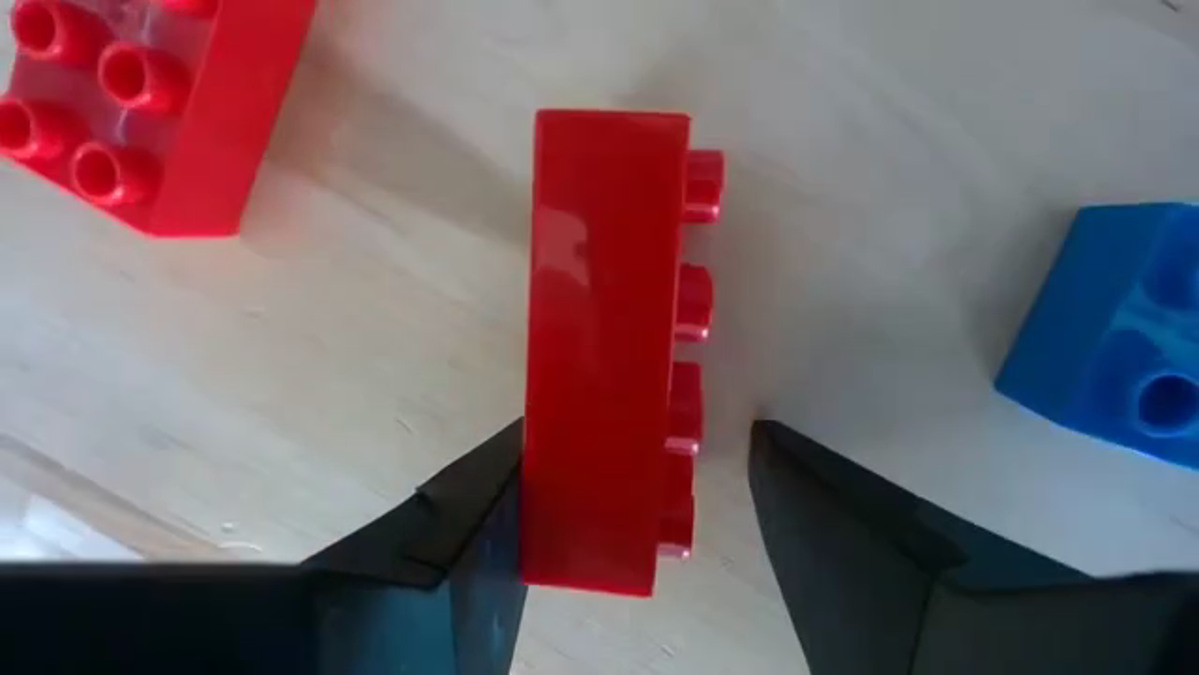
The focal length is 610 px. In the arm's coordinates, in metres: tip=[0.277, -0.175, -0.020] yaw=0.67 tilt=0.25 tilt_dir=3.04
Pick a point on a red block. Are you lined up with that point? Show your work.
Red block: pixel (604, 357)
Where the gripper would land: (659, 449)
Offset right in the picture ≈ -0.005 m
Offset up in the picture ≈ 0.022 m
Picture right, in the arm's axes = (cos(yaw), sin(yaw)) = (cos(0.67), sin(0.67)) = (0.784, 0.621)
Picture up, in the arm's axes = (-sin(yaw), cos(yaw)) = (-0.621, 0.784)
Move = offset right × picture right + offset up × picture up = -0.005 × (0.784, 0.621) + 0.022 × (-0.621, 0.784) = (-0.018, 0.014) m
Target = tip + move = (0.277, -0.175) + (-0.018, 0.014) = (0.259, -0.161) m
Distance to move = √((-0.018)² + 0.014²) = 0.023 m
Lined up (within 0.02 m)? 0.023 ≥ 0.02, so no
